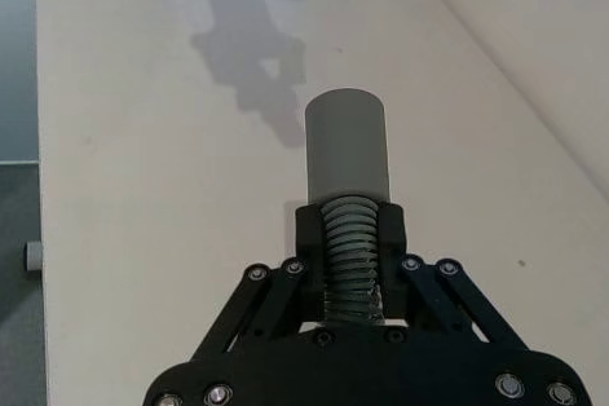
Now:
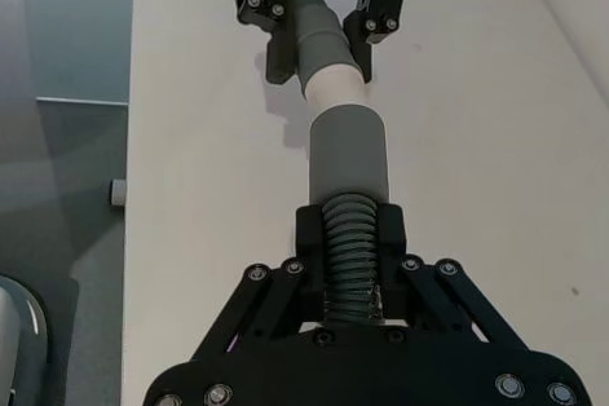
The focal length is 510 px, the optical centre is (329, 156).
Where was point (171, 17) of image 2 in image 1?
[84, 34]
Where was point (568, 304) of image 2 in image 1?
[516, 272]
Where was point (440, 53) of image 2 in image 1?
[361, 56]
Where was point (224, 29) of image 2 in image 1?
[142, 42]
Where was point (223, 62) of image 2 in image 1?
[143, 74]
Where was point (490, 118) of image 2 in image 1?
[417, 110]
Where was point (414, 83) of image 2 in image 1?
[340, 83]
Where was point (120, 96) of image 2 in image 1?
[30, 154]
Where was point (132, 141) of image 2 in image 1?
[50, 155]
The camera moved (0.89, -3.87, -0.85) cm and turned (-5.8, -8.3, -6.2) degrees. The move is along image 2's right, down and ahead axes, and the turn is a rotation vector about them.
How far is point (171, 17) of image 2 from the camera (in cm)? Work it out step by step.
Same point in image 1: (84, 34)
Lens distortion: small
Corrected for the turn = (84, 34) rotated by (5.8, 8.3, 6.2) degrees = (180, -35)
Parallax in y = -35 - 17 = -52 px
Pixels from centre = -35 - 156 = -191 px
Depth = (focal length * move down - pixels from centre * move ahead) / parallax = (510 * (-3.87) - (-191) * (-0.85)) / (-52) = (-1973.7 - 162.35) / (-52) = -2136.05 / (-52) = 41.1 cm
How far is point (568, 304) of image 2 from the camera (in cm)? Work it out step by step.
Same point in image 1: (516, 272)
Lens distortion: small
Corrected for the turn = (516, 272) rotated by (5.8, 8.3, 6.2) degrees = (588, 249)
Parallax in y = 249 - 304 = -55 px
Pixels from centre = 249 - 156 = 93 px
Depth = (focal length * move down - pixels from centre * move ahead) / parallax = (510 * (-3.87) - 93 * (-0.85)) / (-55) = (-1973.7 - (-79.05)) / (-55) = -1894.65 / (-55) = 34.4 cm
